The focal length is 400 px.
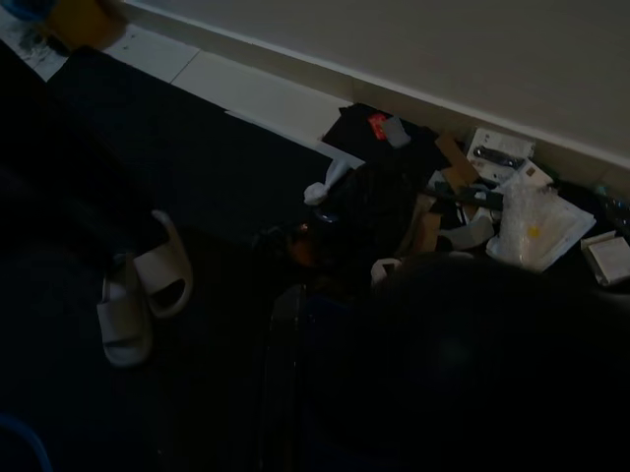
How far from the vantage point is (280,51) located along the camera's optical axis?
0.826m

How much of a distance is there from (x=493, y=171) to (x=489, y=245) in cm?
13.3

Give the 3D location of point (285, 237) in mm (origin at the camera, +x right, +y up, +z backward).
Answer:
(-55, -3, -661)

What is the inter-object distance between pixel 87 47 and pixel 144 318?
0.807 meters

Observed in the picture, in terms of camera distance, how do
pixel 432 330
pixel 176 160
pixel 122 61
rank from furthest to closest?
pixel 122 61 > pixel 176 160 > pixel 432 330

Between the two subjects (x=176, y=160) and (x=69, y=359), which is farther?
(x=176, y=160)

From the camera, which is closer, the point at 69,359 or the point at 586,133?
the point at 586,133

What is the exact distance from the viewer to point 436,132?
29.57 inches

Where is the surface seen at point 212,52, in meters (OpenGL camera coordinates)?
(-0.264, 0.451, -0.980)

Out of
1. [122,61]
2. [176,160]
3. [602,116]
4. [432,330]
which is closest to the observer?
[432,330]

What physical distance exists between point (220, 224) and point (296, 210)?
0.155 m

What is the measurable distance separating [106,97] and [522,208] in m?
0.968

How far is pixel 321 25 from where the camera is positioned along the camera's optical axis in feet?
2.322

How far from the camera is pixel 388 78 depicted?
722mm

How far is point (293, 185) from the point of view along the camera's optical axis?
0.779 meters

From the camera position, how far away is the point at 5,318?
0.778 m

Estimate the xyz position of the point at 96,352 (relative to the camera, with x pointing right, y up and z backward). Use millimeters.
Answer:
(-401, -211, -717)

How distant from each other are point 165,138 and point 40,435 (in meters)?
0.614

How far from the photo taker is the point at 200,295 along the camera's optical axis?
2.373 feet

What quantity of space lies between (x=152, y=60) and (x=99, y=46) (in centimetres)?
19.2

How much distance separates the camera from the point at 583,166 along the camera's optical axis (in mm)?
618

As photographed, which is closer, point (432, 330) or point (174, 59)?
point (432, 330)

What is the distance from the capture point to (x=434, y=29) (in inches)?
23.18
